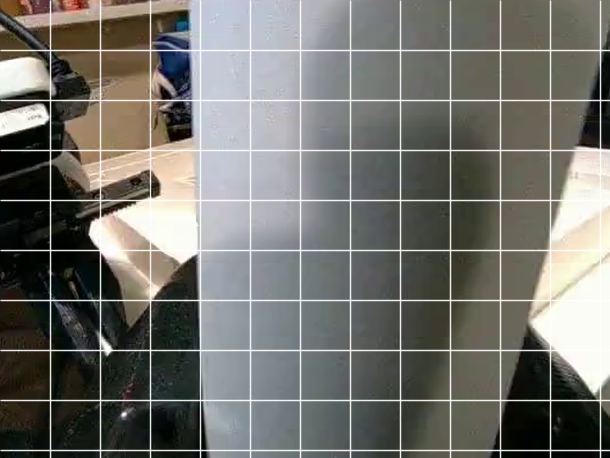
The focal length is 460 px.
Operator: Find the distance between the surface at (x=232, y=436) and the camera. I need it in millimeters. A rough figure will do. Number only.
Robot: 63
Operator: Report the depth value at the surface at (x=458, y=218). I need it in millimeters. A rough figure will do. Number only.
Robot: 49
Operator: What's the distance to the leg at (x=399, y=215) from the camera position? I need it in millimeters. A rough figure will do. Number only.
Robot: 48
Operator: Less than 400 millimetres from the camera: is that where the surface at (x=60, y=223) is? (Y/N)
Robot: Y
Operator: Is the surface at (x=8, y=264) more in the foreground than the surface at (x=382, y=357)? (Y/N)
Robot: N
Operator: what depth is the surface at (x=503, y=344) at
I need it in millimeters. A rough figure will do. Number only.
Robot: 59
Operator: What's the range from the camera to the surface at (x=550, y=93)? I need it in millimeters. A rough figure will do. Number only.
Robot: 46
